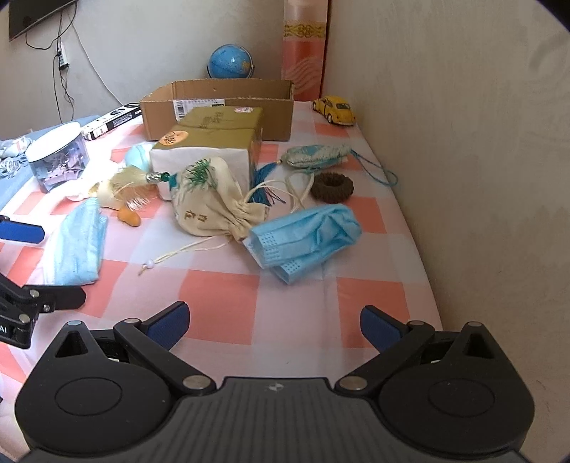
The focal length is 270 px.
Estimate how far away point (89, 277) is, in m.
0.17
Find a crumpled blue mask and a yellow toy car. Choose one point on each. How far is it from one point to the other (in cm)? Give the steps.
Crumpled blue mask: pixel (306, 237), depth ≈ 18.2 cm
Yellow toy car: pixel (335, 109), depth ≈ 42.0 cm
Difference across the image ≈ 24.9 cm
Depth difference = 42.0 - 18.2 = 23.8 cm
Distance = sqrt(difference across the image^2 + depth difference^2) = sqrt(24.9^2 + 23.8^2) = 34.4 cm
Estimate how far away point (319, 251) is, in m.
0.19
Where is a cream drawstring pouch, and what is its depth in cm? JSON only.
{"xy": [210, 203], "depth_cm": 21.0}
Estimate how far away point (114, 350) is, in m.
0.07
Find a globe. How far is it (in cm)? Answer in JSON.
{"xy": [230, 62], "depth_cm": 93.8}
